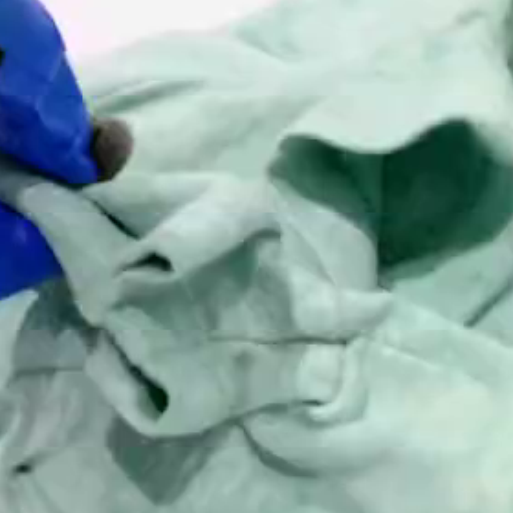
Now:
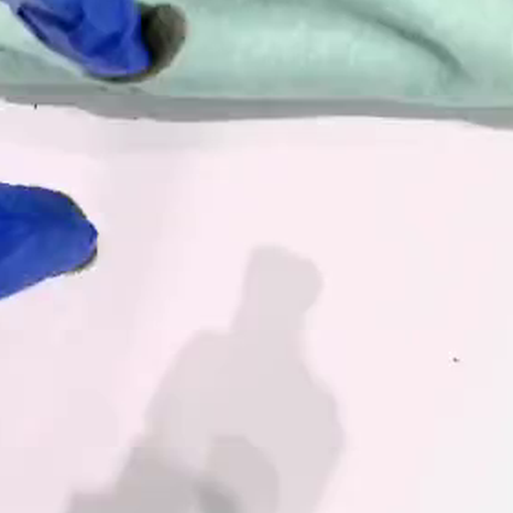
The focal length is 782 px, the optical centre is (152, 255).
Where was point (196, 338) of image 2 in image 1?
out of view
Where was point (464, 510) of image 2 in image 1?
out of view
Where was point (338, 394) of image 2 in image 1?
out of view
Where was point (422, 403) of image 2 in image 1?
out of view
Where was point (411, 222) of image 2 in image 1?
out of view
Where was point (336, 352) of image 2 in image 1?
out of view
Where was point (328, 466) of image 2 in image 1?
out of view
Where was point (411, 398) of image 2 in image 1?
out of view
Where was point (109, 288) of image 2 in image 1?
out of view
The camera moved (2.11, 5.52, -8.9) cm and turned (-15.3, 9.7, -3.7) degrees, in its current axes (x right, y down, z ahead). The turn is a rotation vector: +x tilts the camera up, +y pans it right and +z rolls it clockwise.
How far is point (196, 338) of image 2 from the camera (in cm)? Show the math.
Same point in image 1: out of view, so can't triangulate
Depth by eye ~ 17.1 cm
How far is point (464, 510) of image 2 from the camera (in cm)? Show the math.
Same point in image 1: out of view, so can't triangulate
Depth by eye ~ 13.2 cm
